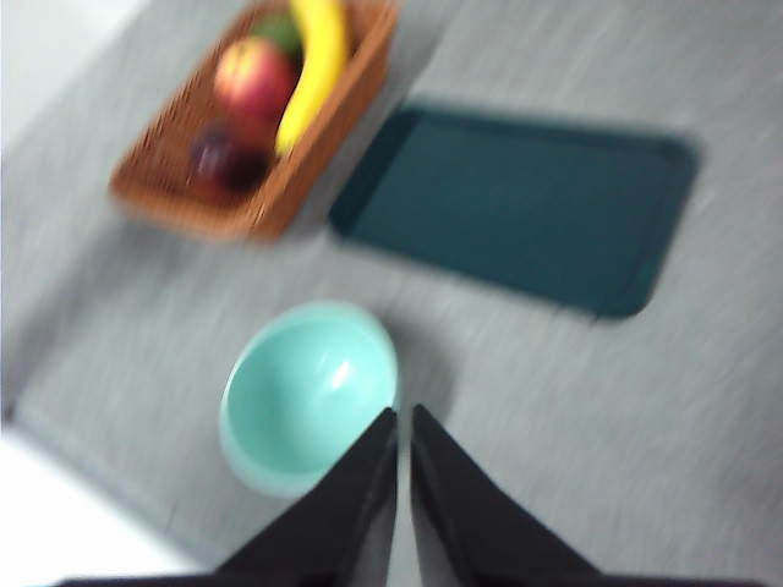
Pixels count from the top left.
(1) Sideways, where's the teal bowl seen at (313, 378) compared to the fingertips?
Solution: Left: 6.5 cm
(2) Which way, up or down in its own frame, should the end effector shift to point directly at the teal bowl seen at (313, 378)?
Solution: Down
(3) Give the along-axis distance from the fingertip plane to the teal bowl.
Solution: About 25.0 cm
